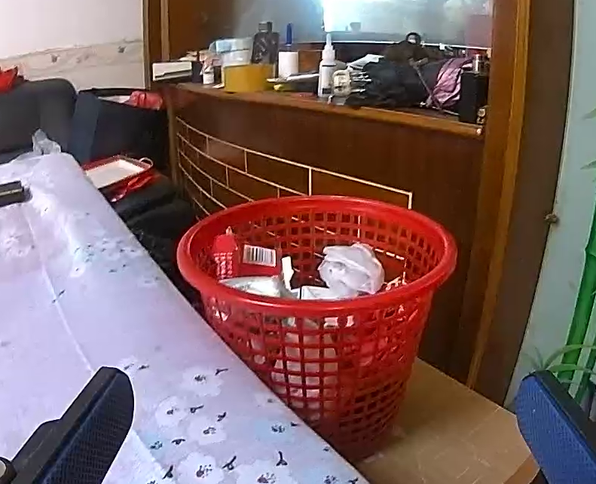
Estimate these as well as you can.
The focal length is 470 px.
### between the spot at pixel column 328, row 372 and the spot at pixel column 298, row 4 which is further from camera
spot at pixel column 298, row 4

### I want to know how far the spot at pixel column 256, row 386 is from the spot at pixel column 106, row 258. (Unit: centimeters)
21.3

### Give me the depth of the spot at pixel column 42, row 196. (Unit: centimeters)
57.0

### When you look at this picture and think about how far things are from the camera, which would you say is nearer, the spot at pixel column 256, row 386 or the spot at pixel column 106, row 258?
spot at pixel column 256, row 386

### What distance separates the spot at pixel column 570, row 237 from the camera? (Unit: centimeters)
59.6

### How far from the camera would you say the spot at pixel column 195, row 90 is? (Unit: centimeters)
106.5

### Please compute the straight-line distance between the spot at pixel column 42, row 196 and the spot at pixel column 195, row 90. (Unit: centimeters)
59.0

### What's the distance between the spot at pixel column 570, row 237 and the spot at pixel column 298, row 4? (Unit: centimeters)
78.4

